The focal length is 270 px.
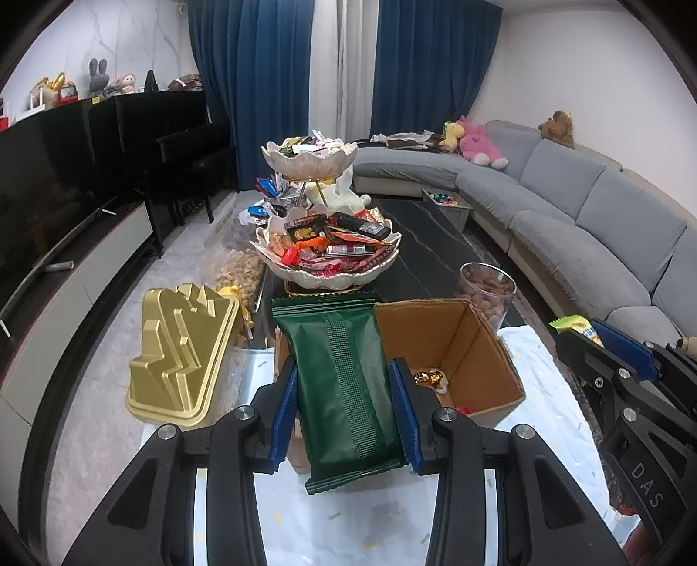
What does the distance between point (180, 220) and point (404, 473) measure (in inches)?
84.61

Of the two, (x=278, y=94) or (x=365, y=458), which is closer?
(x=365, y=458)

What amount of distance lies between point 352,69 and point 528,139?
1.644 m

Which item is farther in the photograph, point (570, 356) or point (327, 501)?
point (327, 501)

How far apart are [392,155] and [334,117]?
828mm

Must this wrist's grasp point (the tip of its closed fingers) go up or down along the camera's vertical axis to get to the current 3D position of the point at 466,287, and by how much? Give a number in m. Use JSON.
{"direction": "up", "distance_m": 0.047}

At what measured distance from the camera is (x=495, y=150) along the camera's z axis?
5.794 feet

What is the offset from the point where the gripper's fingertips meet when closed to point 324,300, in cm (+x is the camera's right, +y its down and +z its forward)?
(-1.0, -3.3, 0.2)

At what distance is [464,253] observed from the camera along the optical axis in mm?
708

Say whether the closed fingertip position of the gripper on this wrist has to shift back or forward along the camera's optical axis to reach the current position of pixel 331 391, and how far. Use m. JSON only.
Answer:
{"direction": "back", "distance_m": 0.023}

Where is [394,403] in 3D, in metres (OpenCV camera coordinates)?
(0.020, 0.045, 0.105)

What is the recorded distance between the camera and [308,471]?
0.877 feet

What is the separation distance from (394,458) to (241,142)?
2638 mm

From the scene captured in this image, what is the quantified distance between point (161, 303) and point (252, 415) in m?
0.238

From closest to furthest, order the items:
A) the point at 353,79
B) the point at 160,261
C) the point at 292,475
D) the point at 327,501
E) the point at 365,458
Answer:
the point at 365,458 < the point at 327,501 < the point at 292,475 < the point at 160,261 < the point at 353,79

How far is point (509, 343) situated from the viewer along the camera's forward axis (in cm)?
43.6

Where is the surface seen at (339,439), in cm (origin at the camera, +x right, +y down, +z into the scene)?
(-0.2, 5.8, 9.7)

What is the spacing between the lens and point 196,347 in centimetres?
26.8

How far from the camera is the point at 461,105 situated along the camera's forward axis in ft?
6.455

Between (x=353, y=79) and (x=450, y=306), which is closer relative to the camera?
(x=450, y=306)

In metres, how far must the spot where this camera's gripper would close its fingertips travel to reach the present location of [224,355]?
0.230

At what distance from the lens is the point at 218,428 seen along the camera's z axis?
0.068 m

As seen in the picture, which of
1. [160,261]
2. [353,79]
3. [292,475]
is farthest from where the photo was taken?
[353,79]

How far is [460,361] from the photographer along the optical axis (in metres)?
0.336

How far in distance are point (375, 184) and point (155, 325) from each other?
176.6cm

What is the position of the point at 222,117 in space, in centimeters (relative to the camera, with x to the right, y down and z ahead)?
(-116.3, -169.0, 193.3)

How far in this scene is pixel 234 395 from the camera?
1.067 feet
